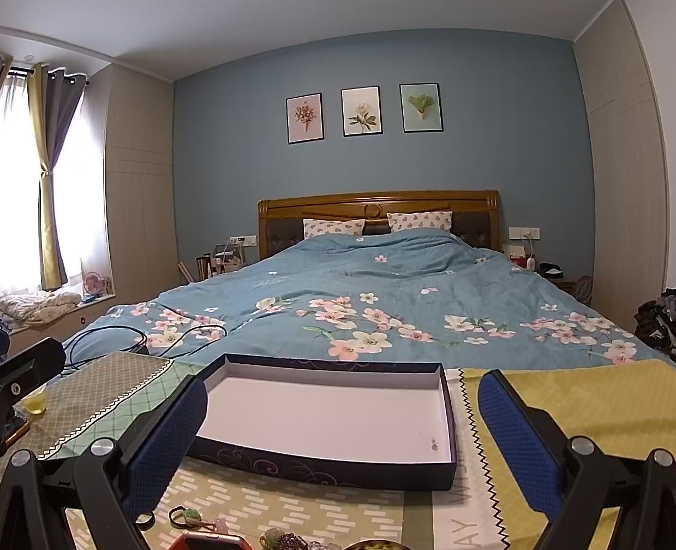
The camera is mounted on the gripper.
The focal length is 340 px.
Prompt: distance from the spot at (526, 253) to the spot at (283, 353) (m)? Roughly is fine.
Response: The distance is about 2.23 meters.

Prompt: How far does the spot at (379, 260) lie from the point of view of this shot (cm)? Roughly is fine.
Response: Around 184 centimeters.

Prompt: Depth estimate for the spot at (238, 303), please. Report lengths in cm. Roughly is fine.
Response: 119 centimeters or so.

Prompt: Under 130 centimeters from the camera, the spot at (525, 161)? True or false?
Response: false

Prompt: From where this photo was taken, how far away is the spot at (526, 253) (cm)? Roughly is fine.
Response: 225 centimeters or so.

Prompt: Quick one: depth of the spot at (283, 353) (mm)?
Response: It's roughly 660 millimeters from the lens.

